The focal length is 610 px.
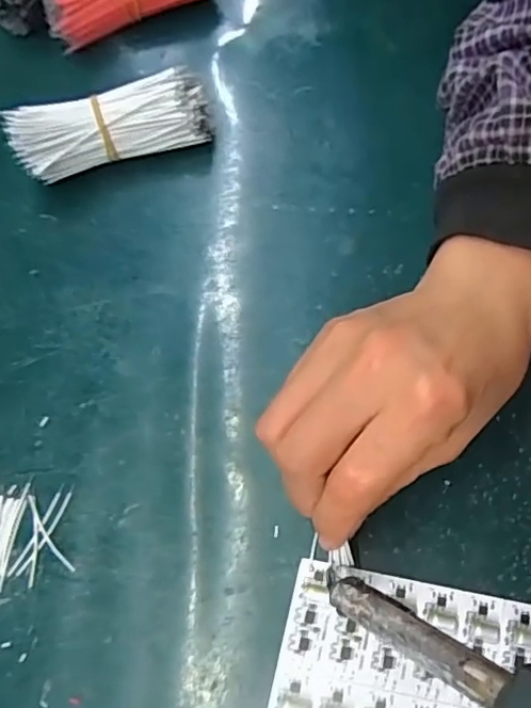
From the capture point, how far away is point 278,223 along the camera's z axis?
1.104 feet

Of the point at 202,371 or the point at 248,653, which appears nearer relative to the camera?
the point at 248,653

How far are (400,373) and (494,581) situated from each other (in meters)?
0.111

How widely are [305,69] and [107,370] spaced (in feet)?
0.676

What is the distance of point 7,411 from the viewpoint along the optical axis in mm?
309

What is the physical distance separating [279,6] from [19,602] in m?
0.352

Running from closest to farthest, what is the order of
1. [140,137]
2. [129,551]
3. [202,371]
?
[129,551]
[202,371]
[140,137]

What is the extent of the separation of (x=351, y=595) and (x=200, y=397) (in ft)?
0.412

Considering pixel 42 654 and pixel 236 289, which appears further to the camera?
pixel 236 289

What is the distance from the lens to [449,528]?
25.5cm

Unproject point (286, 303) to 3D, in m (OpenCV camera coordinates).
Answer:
(0.013, -0.022, 0.315)

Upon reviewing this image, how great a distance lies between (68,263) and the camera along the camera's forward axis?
342 mm

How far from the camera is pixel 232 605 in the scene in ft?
0.836

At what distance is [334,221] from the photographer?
1.089 feet

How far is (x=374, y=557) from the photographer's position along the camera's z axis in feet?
0.833

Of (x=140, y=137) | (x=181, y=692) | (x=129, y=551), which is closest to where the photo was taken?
(x=181, y=692)

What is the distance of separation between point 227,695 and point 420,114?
31.8cm

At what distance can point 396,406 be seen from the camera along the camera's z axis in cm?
20.5

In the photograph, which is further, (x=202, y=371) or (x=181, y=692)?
(x=202, y=371)

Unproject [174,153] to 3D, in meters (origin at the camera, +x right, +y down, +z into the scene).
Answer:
(-0.045, -0.103, 0.362)

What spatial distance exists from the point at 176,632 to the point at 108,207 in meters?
0.221

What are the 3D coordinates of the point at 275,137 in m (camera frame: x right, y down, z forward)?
(0.009, -0.113, 0.359)

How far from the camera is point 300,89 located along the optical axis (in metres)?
0.372
